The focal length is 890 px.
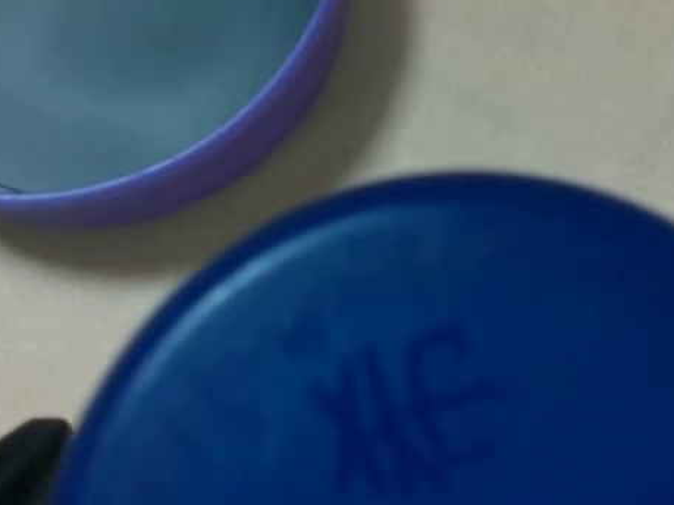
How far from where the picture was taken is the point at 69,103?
23.5cm

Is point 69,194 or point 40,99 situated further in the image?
point 40,99

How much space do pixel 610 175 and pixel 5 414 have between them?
0.522 ft

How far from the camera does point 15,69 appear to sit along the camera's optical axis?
23.8cm

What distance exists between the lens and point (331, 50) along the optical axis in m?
0.219

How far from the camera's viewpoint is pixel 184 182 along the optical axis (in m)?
0.202

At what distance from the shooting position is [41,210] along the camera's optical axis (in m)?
0.195

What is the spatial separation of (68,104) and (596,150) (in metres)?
0.135

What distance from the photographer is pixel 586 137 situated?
0.224 m

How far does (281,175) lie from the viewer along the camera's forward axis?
22.7 centimetres

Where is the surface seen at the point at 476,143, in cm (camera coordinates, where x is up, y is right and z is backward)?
(2.8, 3.6, -22.6)

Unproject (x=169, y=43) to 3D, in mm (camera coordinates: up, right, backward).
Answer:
(54, -43, -236)

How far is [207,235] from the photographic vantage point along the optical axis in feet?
0.741

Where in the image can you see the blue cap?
(477, 394)

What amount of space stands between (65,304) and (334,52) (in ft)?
0.298

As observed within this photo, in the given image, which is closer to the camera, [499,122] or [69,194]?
[69,194]

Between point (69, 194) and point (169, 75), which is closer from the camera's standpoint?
point (69, 194)
